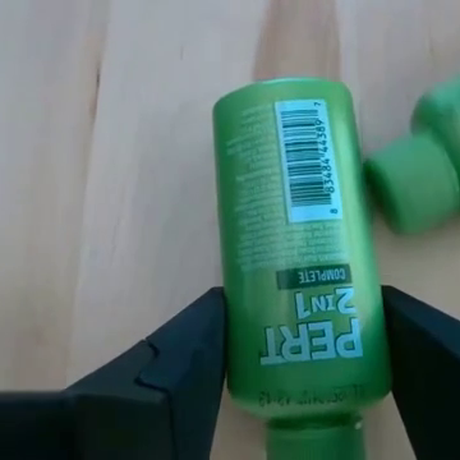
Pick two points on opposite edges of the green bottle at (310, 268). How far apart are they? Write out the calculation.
Real span ≈ 3.3 cm
Edge pixels: (224, 274), (376, 265)
Span in the image = √((376 - 224)² + (274 - 265)²) = 152 px
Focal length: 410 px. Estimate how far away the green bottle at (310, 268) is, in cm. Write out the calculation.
Distance = focal length × real span / span in the image = 410 × 3.3 / 152 = 8.9 cm
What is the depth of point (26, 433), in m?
0.03
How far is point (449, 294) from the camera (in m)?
0.11
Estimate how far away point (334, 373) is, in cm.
8.1
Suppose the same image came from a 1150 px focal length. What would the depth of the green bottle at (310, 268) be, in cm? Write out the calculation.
Distance = focal length × real span / span in the image = 1150 × 3.3 / 152 = 25.0 cm
